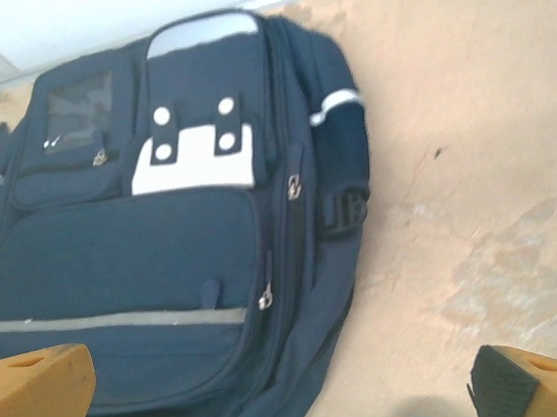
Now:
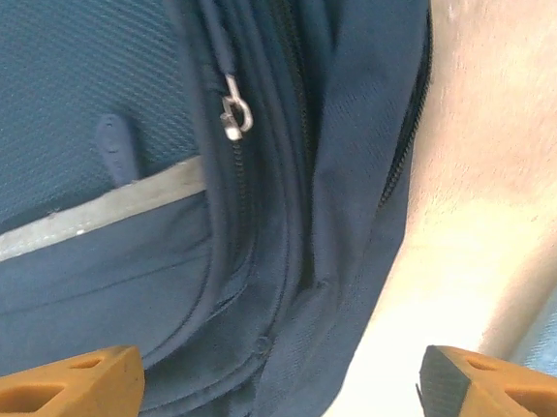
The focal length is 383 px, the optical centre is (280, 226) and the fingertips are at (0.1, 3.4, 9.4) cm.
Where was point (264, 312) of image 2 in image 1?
[243, 396]
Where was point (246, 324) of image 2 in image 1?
[229, 401]
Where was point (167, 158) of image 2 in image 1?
[231, 305]
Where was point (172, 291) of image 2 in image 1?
[206, 365]
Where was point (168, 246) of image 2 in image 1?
[214, 343]
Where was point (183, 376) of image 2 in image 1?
out of view
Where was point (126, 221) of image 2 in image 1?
[200, 325]
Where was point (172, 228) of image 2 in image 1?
[220, 335]
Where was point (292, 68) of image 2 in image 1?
[292, 290]
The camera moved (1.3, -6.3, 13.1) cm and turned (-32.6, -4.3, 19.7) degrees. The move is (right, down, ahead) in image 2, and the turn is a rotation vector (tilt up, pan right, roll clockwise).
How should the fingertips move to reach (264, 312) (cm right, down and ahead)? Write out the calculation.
Match in image 1: (243, 396)
Lens distortion: small
With the camera's turn undone = (243, 396) rotated by (32.6, 4.3, -19.7) degrees = (292, 169)
Parallax in y = 169 - 312 = -143 px
Pixels from centre = 169 - 226 = -57 px
Depth = (focal length × move down - pixels from centre × move ahead) / parallax = (383 × (-6.3) - (-57) × 13.1) / (-143) = (-2412.9 - (-746.7)) / (-143) = -1666.2 / (-143) = 11.7 cm
Right of the camera = (x - centre x) × depth / focal length = (264 - 280) × 11.7 / 383 = -0.5 cm
Down from the camera = (y - centre y) × depth / focal length = (312 - 226) × 11.7 / 383 = 2.6 cm
From the fingertips = (right, down, depth) - fingertips = (-0.5, 2.6, 11.7) - (0.1, 3.4, 9.4) = (-0.6, -0.8, 2.3) cm
Would closing now pinch that exact spot? no
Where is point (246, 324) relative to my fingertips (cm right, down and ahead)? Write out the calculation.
Match in image 1: (229, 401)
Lens distortion: small
With the camera's turn undone = (229, 401) rotated by (32.6, 4.3, -19.7) degrees = (282, 177)
Parallax in y = 177 - 324 = -147 px
Pixels from centre = 177 - 226 = -49 px
Depth = (focal length × move down - pixels from centre × move ahead) / parallax = (383 × (-6.3) - (-49) × 13.1) / (-147) = (-2412.9 - (-641.9)) / (-147) = -1771 / (-147) = 12.0 cm
Right of the camera = (x - centre x) × depth / focal length = (246 - 280) × 12.0 / 383 = -1.1 cm
Down from the camera = (y - centre y) × depth / focal length = (324 - 226) × 12.0 / 383 = 3.1 cm
From the fingertips = (right, down, depth) - fingertips = (-1.1, 3.1, 12.0) - (0.1, 3.4, 9.4) = (-1.2, -0.3, 2.6) cm
Would closing now pinch that exact spot? no
